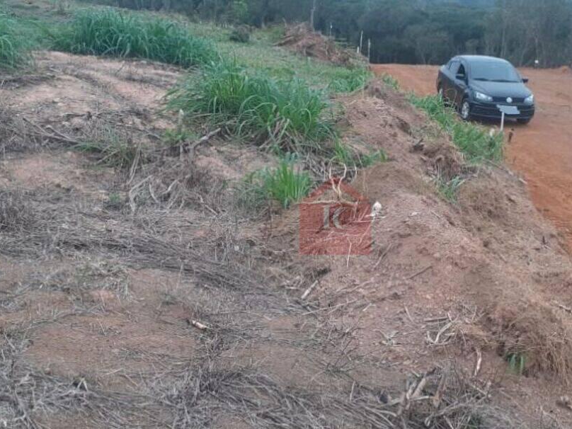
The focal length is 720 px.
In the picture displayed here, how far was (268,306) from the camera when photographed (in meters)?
4.72

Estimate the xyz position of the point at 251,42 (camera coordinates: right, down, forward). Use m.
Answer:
(-1.08, -5.48, 23.05)

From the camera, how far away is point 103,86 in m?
8.96

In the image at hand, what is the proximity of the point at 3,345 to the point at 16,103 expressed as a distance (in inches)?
185

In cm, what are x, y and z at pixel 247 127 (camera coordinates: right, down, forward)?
(-40, -92, 766)

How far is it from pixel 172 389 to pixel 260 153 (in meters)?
4.02

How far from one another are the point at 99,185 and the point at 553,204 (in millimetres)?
6277

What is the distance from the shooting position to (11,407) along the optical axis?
11.1 feet

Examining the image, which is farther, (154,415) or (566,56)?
(566,56)

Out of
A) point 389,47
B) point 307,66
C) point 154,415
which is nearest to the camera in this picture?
point 154,415

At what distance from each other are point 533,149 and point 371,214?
8.67 meters

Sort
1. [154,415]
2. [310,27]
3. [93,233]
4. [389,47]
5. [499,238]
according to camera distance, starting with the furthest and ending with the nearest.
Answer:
[389,47], [310,27], [499,238], [93,233], [154,415]

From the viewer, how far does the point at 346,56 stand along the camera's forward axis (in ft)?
74.1

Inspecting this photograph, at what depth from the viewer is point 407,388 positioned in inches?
149

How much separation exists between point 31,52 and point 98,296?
6453 mm

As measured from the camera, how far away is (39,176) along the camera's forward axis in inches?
256

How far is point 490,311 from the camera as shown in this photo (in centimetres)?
445

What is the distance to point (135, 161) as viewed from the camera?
269 inches

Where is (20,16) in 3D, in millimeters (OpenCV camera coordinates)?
(-6117, -4568, 17103)

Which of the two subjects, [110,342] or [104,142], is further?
[104,142]

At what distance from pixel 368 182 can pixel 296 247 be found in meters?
1.18

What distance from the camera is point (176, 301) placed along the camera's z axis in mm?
4538

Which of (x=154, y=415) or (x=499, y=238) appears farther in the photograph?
(x=499, y=238)
